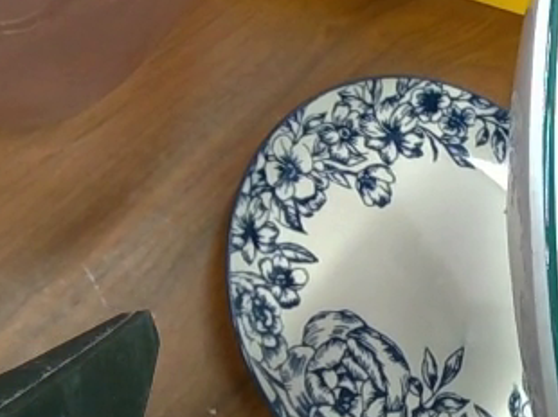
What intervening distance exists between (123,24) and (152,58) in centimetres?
2.1

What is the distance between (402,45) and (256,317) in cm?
19.0

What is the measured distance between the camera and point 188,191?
328mm

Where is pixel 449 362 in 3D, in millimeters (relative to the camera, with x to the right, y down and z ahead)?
(81, 74, 328)

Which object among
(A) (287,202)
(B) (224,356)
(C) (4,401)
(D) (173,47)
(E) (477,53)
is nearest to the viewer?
(C) (4,401)

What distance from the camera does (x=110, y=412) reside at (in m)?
0.13

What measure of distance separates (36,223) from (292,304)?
0.11 m

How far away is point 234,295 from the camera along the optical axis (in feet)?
0.95

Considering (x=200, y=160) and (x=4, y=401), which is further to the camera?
(x=200, y=160)

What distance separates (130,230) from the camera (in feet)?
1.03

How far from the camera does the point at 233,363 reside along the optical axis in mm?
307

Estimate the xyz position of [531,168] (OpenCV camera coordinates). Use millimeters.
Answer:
(42, -7, 113)

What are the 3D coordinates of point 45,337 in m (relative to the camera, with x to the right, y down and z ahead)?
(-0.089, 0.050, 0.289)

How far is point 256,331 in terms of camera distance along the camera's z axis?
0.29 meters

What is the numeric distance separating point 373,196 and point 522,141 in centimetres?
22.9

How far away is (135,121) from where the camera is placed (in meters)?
0.33

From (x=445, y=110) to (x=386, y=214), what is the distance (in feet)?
0.23

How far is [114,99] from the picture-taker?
1.091 feet

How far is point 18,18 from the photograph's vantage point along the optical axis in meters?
0.33

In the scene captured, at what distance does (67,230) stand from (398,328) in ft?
0.49

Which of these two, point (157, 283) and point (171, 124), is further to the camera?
point (171, 124)

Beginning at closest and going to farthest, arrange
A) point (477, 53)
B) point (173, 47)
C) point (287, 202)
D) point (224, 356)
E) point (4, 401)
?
1. point (4, 401)
2. point (224, 356)
3. point (287, 202)
4. point (173, 47)
5. point (477, 53)
